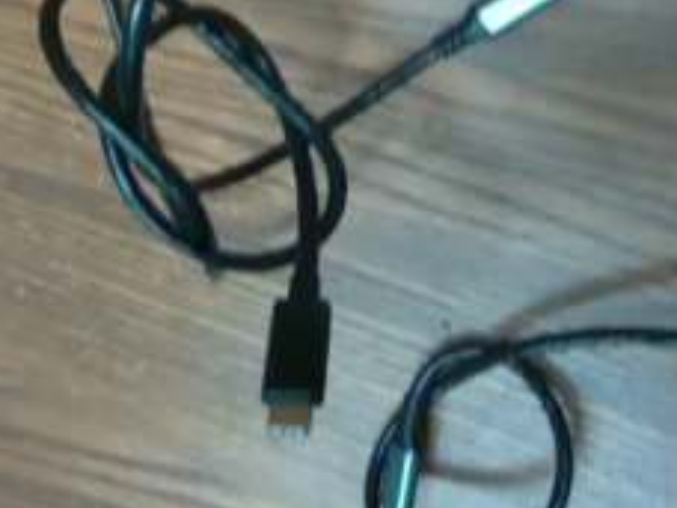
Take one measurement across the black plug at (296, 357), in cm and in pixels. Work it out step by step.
Real size: about 2.9 cm
Opposite edges: (288, 434), (304, 292)
Apparent size = sqrt((304 - 288)^2 + (434 - 292)^2) = 143 px
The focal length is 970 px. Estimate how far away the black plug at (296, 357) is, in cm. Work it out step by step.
Depth = focal length * real size / apparent size = 970 * 2.9 / 143 = 19.7 cm
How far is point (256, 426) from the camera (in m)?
0.324
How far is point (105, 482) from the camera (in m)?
0.359
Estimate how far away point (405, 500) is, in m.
0.293
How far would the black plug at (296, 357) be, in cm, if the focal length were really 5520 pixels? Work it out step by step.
Depth = focal length * real size / apparent size = 5520 * 2.9 / 143 = 111.9 cm
